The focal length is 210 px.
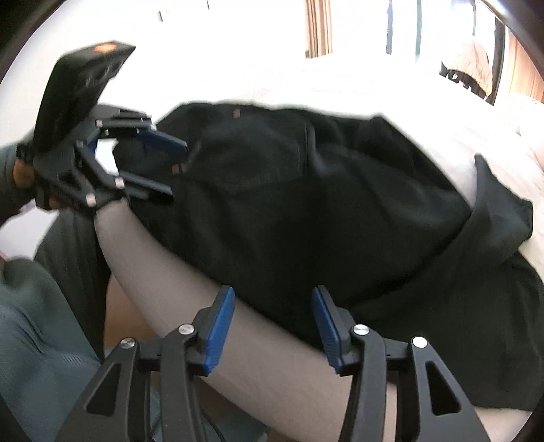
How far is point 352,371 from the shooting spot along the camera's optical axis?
0.062 m

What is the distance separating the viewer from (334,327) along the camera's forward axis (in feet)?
0.246

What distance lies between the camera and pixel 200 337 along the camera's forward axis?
0.071m

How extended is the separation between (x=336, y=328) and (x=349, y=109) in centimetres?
33.6

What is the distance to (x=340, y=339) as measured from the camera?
0.221 ft

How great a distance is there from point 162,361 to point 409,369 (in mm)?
89

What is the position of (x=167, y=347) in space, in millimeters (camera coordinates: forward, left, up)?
(62, 38, -41)

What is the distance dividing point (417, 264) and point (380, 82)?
0.426 m

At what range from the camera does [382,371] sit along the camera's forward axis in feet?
0.166

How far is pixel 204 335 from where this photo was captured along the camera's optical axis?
0.072m

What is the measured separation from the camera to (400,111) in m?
0.260

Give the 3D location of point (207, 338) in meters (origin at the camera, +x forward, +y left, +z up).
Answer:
(0.070, 0.024, -0.039)

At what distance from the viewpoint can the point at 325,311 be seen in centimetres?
8.7

